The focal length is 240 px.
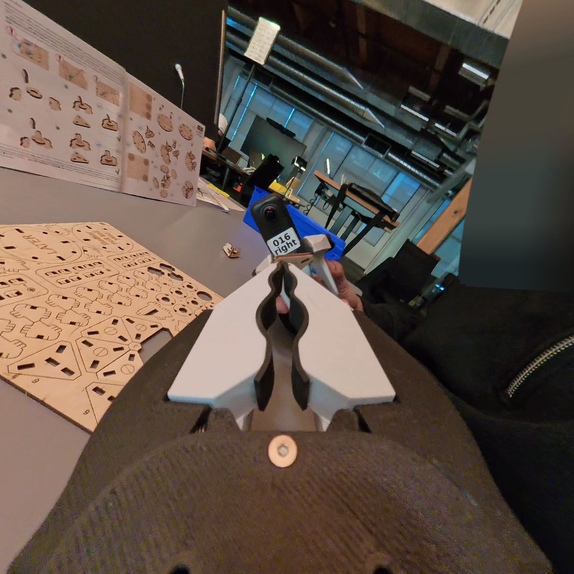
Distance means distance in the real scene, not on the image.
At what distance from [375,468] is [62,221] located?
0.336m

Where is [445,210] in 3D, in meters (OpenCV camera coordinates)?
(1.739, -0.839, 2.635)

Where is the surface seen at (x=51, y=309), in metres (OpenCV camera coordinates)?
(-0.157, 0.015, 0.161)

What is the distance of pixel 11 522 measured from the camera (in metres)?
0.088

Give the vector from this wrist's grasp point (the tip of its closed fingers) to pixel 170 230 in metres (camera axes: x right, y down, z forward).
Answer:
(-0.182, -0.075, 0.225)

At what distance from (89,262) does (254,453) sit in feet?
0.805

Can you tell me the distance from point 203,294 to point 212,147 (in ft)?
9.673

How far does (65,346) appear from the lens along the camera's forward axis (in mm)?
146

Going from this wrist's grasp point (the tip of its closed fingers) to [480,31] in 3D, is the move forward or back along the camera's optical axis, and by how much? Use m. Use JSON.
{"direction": "forward", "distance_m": 1.761}

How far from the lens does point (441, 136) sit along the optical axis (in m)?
3.969

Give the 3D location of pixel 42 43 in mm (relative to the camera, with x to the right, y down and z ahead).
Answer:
(-275, -274, 271)

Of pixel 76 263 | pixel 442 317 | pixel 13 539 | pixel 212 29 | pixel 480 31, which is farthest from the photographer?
pixel 480 31

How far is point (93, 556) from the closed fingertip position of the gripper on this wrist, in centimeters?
13.2

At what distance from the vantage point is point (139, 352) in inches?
6.82

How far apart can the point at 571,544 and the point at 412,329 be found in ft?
0.789

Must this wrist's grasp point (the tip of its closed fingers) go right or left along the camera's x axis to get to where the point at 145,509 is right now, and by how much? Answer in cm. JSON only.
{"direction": "left", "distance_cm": 2.5}

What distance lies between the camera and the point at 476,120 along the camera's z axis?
133.60 inches

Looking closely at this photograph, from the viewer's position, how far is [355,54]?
4.012 metres

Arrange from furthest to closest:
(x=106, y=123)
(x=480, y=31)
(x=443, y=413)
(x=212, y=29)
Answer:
(x=480, y=31), (x=212, y=29), (x=106, y=123), (x=443, y=413)

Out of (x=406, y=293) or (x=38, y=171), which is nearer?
(x=38, y=171)

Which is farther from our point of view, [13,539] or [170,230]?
[170,230]

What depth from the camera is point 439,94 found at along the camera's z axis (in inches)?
142.06

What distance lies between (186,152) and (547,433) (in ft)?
2.025

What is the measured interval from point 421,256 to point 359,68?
12.598 feet

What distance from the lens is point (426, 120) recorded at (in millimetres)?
3825

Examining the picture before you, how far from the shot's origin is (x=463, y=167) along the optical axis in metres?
3.686
